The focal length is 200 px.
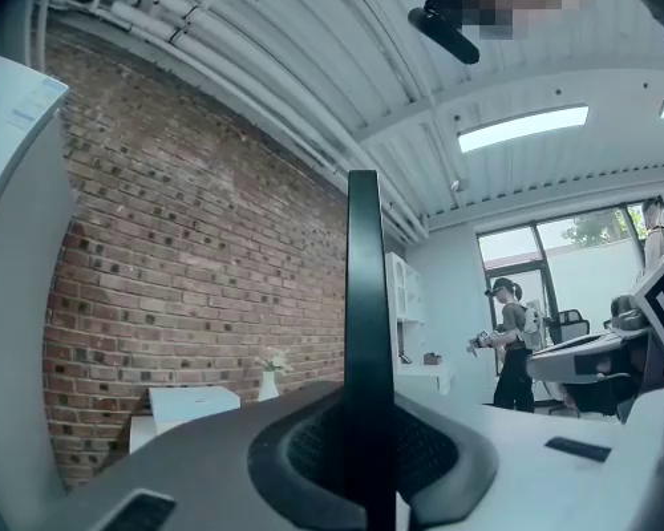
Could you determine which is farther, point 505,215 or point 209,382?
point 505,215

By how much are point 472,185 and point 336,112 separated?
2.08 metres

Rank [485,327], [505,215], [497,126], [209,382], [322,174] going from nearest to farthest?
[209,382]
[497,126]
[322,174]
[485,327]
[505,215]

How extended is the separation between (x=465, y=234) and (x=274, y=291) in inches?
116.33

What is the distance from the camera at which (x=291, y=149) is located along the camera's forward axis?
1.69 meters

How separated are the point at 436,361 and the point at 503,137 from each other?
2.32 m

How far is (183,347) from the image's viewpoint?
80.7cm

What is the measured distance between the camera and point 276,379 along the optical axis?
43.54 inches

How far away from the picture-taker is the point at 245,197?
1.26 metres

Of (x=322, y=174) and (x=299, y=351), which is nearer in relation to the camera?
(x=299, y=351)

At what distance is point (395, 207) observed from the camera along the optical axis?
2443 millimetres

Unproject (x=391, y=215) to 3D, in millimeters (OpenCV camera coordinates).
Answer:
(756, -662, 2528)

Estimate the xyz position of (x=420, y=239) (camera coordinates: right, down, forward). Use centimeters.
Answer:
(142.8, -44.5, 308.2)

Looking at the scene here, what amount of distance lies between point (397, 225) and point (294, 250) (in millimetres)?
1826

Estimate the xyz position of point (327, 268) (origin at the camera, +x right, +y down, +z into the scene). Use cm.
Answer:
(-4.1, 2.7, 171.6)

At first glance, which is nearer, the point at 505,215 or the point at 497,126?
the point at 497,126

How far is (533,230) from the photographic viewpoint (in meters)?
2.24

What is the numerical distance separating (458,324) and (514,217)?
191.8cm

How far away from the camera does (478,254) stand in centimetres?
255.1

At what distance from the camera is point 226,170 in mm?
1185

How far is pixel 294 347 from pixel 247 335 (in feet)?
1.10

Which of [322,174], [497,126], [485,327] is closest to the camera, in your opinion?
[497,126]

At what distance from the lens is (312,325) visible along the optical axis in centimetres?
143.4
